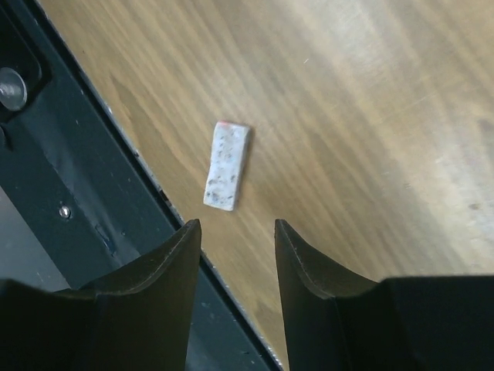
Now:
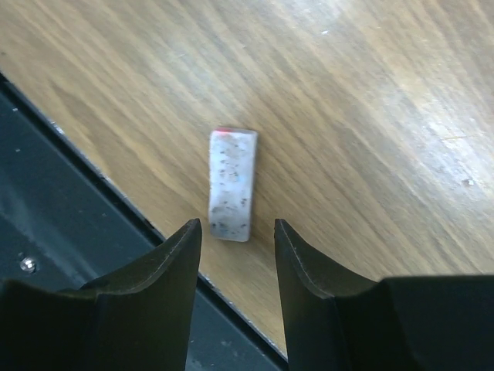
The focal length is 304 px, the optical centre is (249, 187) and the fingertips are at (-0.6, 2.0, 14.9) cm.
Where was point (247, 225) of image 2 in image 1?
[233, 197]
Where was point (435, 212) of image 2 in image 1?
[380, 208]
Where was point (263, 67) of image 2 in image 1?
[260, 81]
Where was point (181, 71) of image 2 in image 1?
[203, 77]
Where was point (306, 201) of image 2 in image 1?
[281, 187]
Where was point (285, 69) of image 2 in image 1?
[276, 83]
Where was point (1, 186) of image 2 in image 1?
[58, 147]
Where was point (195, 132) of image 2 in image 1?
[206, 122]
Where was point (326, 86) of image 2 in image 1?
[304, 98]
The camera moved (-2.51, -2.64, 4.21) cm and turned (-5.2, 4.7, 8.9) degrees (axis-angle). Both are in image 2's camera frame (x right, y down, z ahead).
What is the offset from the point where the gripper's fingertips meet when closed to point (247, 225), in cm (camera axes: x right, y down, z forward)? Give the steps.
In image 1: (233, 197)
Lens distortion: small
With the camera's turn undone = (233, 197) rotated by (5.2, -4.7, -8.9) degrees = (208, 174)
Parallax in y = 174 - 225 = -51 px
Pixels from centre = 174 - 187 = -13 px
Depth = (focal length × move down - pixels from centre × move ahead) / parallax = (304 × (-2.64) - (-13) × 4.21) / (-51) = (-802.56 - (-54.73)) / (-51) = -747.83 / (-51) = 14.7 cm
Right of the camera = (x - centre x) × depth / focal length = (247 - 249) × 14.7 / 304 = -0.1 cm
Down from the camera = (y - centre y) × depth / focal length = (225 - 187) × 14.7 / 304 = 1.8 cm
Offset = (right, down, depth) - fingertips = (-0.1, 1.8, 14.7) - (-0.6, 2.0, 14.9) = (0.5, -0.2, -0.2) cm
Would the fingertips close on that exact spot? yes
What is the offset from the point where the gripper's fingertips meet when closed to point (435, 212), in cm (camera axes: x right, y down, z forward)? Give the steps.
In image 1: (380, 208)
Lens distortion: small
With the camera's turn undone = (380, 208) rotated by (5.2, -4.7, -8.9) degrees = (351, 162)
Parallax in x = 351 - 435 = -84 px
Pixels from centre = 351 - 249 = 102 px
Depth = (focal length × move right - pixels from centre × move ahead) / parallax = (304 × (-2.51) - 102 × 4.21) / (-84) = (-763.04 - 429.42) / (-84) = -1192.46 / (-84) = 14.2 cm
Right of the camera = (x - centre x) × depth / focal length = (435 - 249) × 14.2 / 304 = 8.7 cm
Down from the camera = (y - centre y) × depth / focal length = (212 - 187) × 14.2 / 304 = 1.2 cm
Offset = (right, down, depth) - fingertips = (8.7, 1.2, 14.2) - (-0.6, 2.0, 14.9) = (9.3, -0.8, -0.7) cm
Would the fingertips close on that exact spot? no
